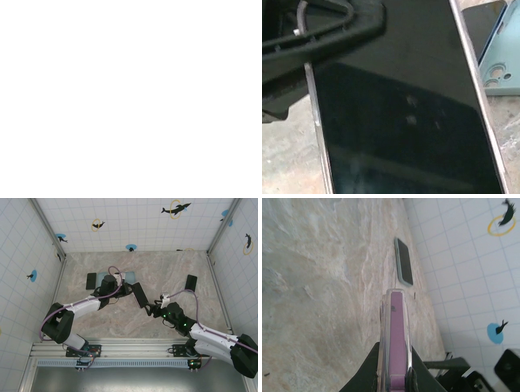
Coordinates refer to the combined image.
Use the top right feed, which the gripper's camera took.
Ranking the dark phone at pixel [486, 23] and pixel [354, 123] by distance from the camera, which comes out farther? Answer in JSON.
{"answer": "dark phone at pixel [486, 23]"}
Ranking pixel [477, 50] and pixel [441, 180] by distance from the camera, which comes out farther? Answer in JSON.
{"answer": "pixel [477, 50]"}
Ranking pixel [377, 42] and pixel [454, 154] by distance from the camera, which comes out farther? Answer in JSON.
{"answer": "pixel [377, 42]"}
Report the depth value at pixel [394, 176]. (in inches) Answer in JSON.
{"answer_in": 5.4}
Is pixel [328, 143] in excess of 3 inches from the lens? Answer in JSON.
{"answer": true}
